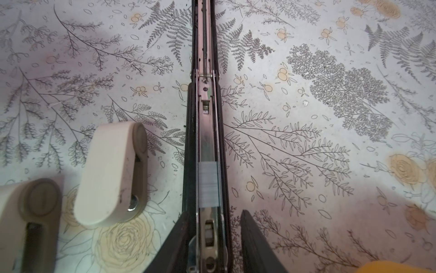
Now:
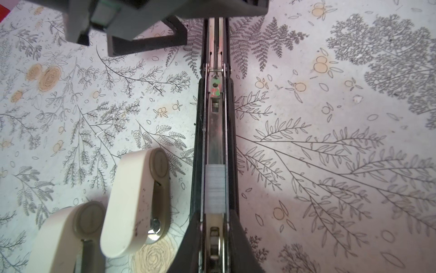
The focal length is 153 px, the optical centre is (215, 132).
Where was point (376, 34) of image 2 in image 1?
[316, 61]
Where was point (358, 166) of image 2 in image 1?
[305, 150]
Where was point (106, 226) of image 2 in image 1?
[80, 195]
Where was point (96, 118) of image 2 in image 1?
[50, 86]
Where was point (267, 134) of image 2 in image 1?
[242, 121]
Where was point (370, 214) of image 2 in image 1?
[312, 184]
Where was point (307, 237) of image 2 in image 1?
[271, 203]
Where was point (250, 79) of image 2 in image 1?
[230, 75]
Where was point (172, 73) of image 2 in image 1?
[154, 55]
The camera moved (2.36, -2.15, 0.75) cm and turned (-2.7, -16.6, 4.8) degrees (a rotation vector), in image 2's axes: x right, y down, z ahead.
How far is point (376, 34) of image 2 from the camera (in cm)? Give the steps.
Same point in image 1: (316, 61)
Lens distortion: small, but non-square pixels can throw off triangulation
Depth by eye ≈ 13.0 cm
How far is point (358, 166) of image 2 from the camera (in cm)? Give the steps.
Same point in image 1: (305, 150)
Lens distortion: small
With the camera's turn undone = (305, 150) rotated by (2.7, 16.6, -4.8) degrees = (380, 135)
Parallax in y = 135 - 166 = -31 px
Pixels from centre = 135 - 132 = 3 px
Depth = (focal length * move down - pixels from centre * move ahead) / parallax = (153 * (-2.15) - 3 * 0.75) / (-31) = (-328.95 - 2.25) / (-31) = -331.2 / (-31) = 10.7 cm
